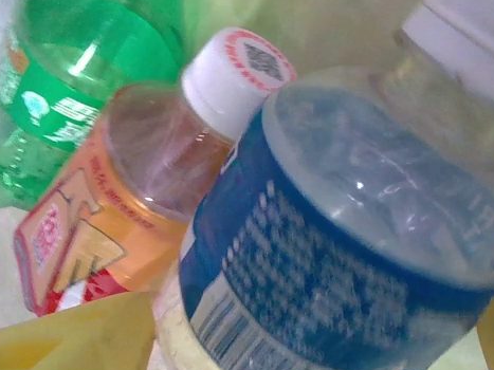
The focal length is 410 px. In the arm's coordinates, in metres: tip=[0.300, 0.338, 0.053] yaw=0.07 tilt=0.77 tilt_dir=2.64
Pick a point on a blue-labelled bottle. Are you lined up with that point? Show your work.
Blue-labelled bottle: at (347, 254)
Spot straight below the gripper: (398, 264)
Error right in the image ≈ 0.020 m, ignoring height (the point only appears left of the landing spot because of the viewpoint)
Error up in the image ≈ 0.021 m
Image right, in the arm's axes = (cos(yaw), sin(yaw)) = (cos(0.07), sin(0.07)) = (0.998, 0.070)
Image up, in the arm's axes = (-sin(yaw), cos(yaw)) = (-0.070, 0.998)
Move = error right · image right + error up · image up = 0.020 · (0.998, 0.070) + 0.021 · (-0.070, 0.998) = (0.018, 0.022) m
Goal = tip + move = (0.300, 0.338) + (0.018, 0.022) = (0.318, 0.360) m
Length of the move = √(0.018² + 0.022²) = 0.028 m
Lined up (within 0.02 m)? 0.028 ≥ 0.02, so no
